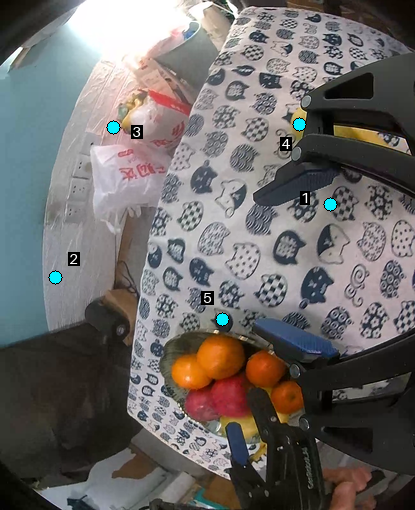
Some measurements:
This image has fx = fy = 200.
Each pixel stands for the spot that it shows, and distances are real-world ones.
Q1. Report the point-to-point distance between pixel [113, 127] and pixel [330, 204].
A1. 759 millimetres

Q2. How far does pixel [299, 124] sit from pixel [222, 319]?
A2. 264 millimetres

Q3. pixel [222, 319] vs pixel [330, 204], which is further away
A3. pixel [222, 319]

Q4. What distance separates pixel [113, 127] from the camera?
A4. 548 millimetres

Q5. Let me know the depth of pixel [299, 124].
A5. 151 millimetres

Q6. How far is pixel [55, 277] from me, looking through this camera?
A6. 628 millimetres

